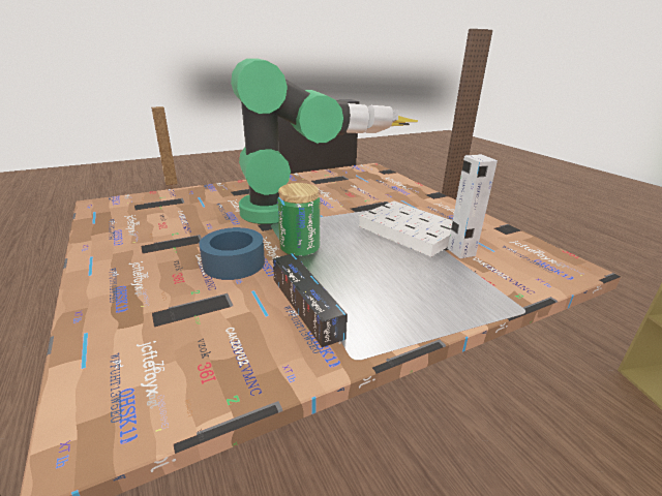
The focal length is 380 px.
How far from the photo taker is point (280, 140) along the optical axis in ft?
7.232

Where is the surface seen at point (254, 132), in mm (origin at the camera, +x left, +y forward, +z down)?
(158, 795, -239)

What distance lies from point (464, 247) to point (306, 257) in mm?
305

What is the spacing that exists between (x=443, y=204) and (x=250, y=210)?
1.628 feet

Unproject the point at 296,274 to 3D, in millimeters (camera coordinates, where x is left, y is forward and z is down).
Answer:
(54, 598, 41)

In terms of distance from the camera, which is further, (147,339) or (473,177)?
(473,177)

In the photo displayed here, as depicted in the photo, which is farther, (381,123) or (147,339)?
(381,123)

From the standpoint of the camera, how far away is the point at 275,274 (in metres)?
0.646

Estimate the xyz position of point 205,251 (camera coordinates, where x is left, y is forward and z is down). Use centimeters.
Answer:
(21.4, 65.2, 0.6)

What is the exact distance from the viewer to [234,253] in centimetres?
64.8

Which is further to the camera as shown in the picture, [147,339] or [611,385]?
[611,385]

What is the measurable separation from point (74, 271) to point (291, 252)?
38.2 centimetres

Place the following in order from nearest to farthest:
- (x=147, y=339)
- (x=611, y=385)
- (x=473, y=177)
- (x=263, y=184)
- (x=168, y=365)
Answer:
(x=168, y=365)
(x=147, y=339)
(x=473, y=177)
(x=263, y=184)
(x=611, y=385)

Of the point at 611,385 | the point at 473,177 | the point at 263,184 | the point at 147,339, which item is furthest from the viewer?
the point at 611,385

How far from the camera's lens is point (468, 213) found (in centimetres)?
70.5

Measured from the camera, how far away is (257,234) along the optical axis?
28.19 inches

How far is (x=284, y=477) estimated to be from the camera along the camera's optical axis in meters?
1.237

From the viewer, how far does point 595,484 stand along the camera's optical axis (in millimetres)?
1240

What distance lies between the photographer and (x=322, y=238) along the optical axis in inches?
31.98

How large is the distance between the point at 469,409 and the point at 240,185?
1195mm

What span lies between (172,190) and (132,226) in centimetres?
23.5

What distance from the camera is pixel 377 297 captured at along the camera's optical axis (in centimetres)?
62.7

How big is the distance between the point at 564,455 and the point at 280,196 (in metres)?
1.363
